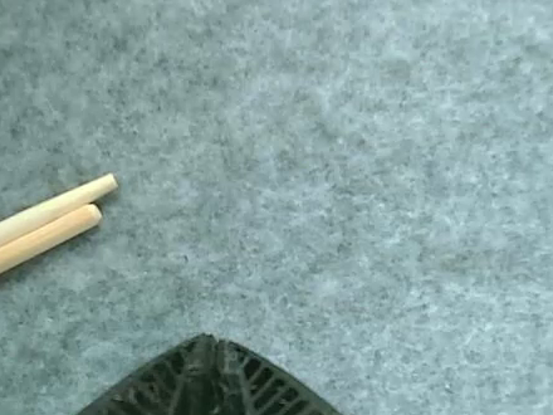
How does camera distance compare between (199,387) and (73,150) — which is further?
(73,150)

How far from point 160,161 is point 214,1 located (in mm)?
47

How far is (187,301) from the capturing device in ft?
0.453

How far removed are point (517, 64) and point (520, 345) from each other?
0.073 m

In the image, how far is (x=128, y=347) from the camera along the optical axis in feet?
0.443

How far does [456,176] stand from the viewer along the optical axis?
147mm

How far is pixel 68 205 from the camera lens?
0.137 meters

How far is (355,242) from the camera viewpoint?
0.469 feet

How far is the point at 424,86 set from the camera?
0.501 feet

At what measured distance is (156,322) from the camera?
0.137 meters

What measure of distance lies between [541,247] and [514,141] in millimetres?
28

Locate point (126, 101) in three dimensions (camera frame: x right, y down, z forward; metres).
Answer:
(-0.040, -0.028, 0.150)

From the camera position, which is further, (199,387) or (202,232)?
(202,232)

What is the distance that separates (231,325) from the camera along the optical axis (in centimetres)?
13.7

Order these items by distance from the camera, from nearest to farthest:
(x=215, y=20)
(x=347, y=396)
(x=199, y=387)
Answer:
1. (x=199, y=387)
2. (x=347, y=396)
3. (x=215, y=20)

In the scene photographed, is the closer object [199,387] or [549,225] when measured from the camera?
[199,387]

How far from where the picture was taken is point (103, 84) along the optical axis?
150mm

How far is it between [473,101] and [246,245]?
7.0 cm

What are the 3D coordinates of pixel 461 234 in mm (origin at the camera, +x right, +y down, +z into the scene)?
(46, 7, 144)

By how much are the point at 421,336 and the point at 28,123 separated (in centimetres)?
11.4

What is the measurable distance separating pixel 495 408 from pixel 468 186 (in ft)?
0.178

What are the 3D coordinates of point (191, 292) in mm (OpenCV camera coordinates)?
(-21, 21, 139)

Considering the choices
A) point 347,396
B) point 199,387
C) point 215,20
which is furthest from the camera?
point 215,20
